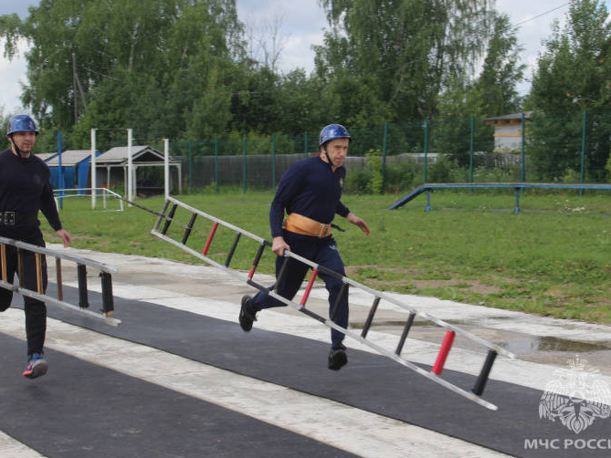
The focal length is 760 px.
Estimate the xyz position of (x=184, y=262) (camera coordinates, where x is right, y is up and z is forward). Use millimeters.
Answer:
(-2077, -570, 12893)

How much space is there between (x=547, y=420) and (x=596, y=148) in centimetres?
2163

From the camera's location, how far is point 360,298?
364 inches

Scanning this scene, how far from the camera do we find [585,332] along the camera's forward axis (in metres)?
7.24

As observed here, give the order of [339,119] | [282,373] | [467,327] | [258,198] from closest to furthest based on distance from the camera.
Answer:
1. [282,373]
2. [467,327]
3. [258,198]
4. [339,119]

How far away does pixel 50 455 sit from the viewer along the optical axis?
4003 millimetres

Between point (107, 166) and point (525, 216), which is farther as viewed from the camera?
point (107, 166)

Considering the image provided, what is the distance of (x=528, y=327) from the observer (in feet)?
24.7

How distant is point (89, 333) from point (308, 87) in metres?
46.8

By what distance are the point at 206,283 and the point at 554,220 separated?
33.8ft

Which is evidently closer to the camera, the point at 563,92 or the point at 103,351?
the point at 103,351

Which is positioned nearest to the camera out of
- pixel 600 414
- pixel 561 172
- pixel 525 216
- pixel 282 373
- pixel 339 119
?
pixel 600 414

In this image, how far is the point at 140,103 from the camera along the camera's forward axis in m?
50.6

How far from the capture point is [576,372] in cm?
575

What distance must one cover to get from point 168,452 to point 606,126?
2295 centimetres

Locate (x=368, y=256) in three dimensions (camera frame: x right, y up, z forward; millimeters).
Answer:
(1054, -466, 12719)

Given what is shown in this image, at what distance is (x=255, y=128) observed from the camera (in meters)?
50.9

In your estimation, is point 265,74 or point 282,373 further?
point 265,74

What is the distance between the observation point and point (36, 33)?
2173 inches

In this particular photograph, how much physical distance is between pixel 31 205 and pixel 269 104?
45.8m

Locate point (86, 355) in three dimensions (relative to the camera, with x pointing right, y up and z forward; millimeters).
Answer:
(-1855, -1071, 6360)

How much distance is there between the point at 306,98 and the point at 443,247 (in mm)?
38975

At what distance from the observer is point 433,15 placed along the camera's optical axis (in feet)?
175
